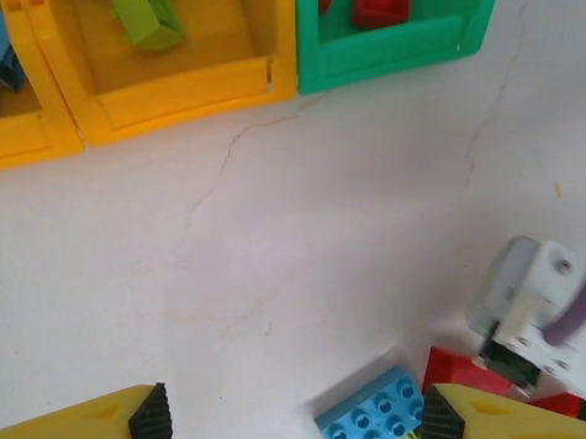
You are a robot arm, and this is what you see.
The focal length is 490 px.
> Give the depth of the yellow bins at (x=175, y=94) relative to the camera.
Looks like 25.7 cm.
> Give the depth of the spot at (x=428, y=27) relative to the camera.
Looks like 28.2 cm.
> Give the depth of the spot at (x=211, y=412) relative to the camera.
Looks like 28.7 cm.
